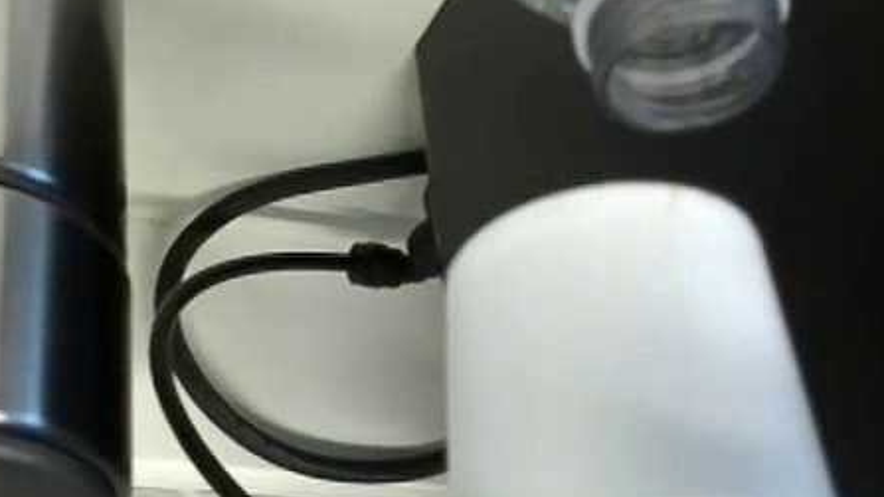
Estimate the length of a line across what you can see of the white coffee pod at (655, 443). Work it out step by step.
Real size ≈ 3.9 cm
Endpoints: (449, 443), (819, 443)
Size in pixels = 819 - 449 = 370 px
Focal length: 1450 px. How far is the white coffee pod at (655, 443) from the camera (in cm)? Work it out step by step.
Distance = focal length × real size / size in pixels = 1450 × 3.9 / 370 = 15.3 cm
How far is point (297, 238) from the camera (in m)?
0.54
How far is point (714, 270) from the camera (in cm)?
15.9
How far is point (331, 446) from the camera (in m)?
0.53
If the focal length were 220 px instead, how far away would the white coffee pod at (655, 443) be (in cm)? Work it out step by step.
Distance = focal length × real size / size in pixels = 220 × 3.9 / 370 = 2.3 cm
